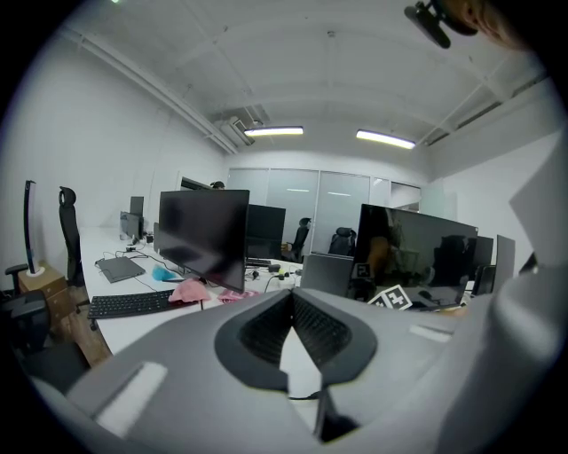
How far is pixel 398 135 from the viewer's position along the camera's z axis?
92.24 inches

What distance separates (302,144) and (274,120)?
1.02 metres

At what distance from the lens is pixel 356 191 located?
2.69m

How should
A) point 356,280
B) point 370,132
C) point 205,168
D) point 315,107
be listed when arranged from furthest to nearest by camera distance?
point 205,168 → point 315,107 → point 370,132 → point 356,280

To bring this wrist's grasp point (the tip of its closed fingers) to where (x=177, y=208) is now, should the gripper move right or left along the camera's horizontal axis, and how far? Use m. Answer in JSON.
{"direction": "left", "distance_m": 0.520}

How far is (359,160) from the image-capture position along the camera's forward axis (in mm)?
2650

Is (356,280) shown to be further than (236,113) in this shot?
No

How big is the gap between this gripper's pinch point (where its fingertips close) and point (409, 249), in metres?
0.47

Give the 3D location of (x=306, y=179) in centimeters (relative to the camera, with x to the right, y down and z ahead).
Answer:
(45.4, -99.8, 288.2)

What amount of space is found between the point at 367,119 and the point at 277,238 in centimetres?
340.6

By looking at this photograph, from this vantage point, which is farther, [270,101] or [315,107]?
[315,107]

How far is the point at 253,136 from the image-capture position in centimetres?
308.1

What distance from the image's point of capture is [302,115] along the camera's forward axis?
2.65m

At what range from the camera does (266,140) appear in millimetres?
3065

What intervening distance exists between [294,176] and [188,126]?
2.55 metres

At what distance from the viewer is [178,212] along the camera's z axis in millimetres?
527

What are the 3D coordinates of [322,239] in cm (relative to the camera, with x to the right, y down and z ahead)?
(78.5, 34.3, 282.1)

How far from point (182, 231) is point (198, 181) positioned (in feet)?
9.14

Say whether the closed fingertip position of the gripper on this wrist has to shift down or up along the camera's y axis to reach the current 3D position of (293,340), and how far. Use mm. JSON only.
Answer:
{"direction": "down", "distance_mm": 333}

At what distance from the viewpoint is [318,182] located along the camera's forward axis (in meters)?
2.83

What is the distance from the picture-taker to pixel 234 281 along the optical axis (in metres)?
0.45

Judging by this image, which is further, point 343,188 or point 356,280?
point 343,188

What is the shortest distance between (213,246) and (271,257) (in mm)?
532

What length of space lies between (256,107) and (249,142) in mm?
869

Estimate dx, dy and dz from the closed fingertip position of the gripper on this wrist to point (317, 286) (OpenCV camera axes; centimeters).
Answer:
(12.8, 22.3, 43.7)

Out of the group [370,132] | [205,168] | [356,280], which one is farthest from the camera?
[205,168]

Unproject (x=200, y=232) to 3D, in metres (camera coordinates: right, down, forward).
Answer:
(-0.349, 0.035, 0.487)
